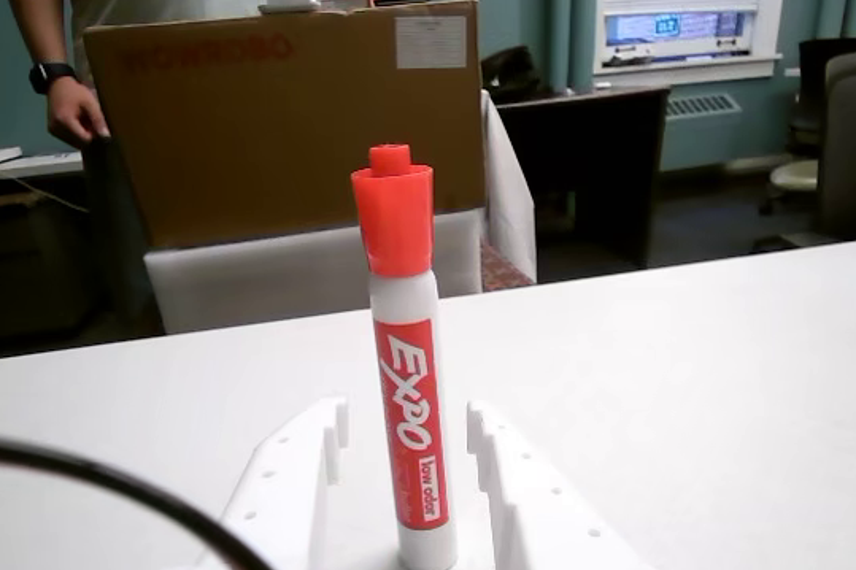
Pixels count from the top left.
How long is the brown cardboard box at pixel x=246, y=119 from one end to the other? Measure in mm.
around 382 millimetres
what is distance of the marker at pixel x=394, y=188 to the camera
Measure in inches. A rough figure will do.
around 4 inches
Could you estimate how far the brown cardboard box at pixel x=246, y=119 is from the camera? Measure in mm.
around 575 millimetres
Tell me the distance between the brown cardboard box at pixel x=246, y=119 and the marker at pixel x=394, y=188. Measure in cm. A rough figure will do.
around 54 centimetres
